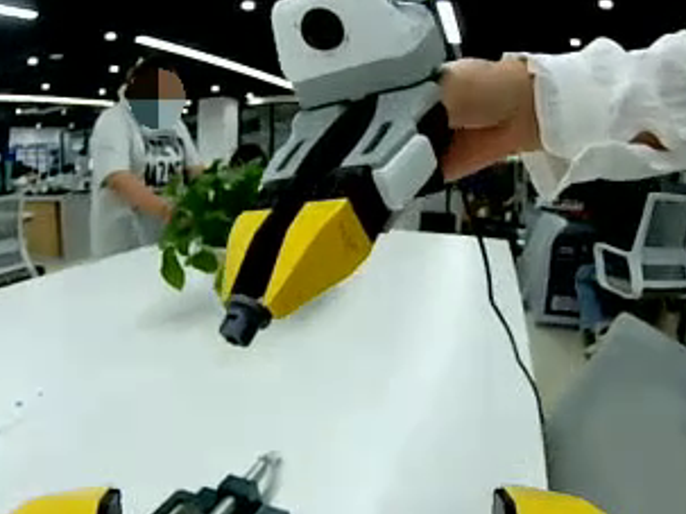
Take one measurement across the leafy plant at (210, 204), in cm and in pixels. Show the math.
Actual size ≈ 19.5 cm
Endpoints: (205, 273), (214, 167)
Size in the image = √((214 − 205)² + (273 − 167)²) = 106 px
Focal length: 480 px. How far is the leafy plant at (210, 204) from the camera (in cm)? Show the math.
Distance from the camera = focal length × actual size ÷ size in the image = 480 × 19.5 ÷ 106 = 88.3 cm
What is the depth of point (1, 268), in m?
2.72
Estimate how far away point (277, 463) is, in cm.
45.1
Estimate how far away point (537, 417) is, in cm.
51.6
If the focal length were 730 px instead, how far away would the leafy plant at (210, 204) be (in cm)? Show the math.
Distance from the camera = focal length × actual size ÷ size in the image = 730 × 19.5 ÷ 106 = 134.3 cm
